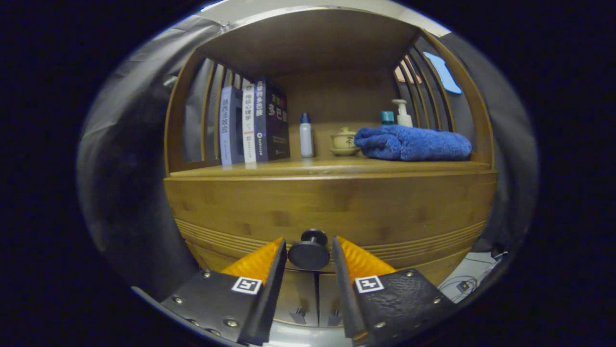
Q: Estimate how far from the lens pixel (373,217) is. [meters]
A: approximately 0.150m
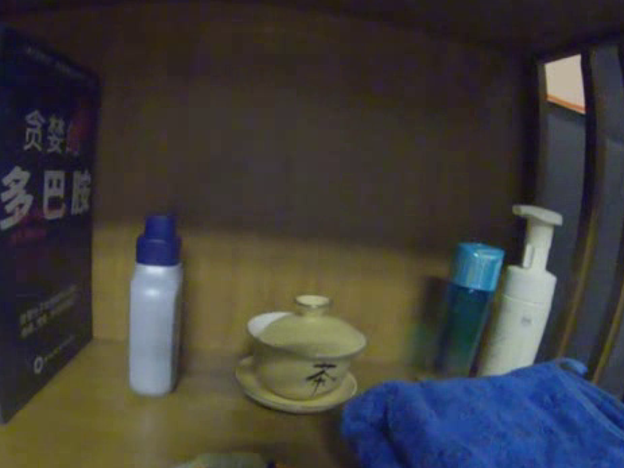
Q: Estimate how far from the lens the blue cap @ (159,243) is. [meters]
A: approximately 0.263m
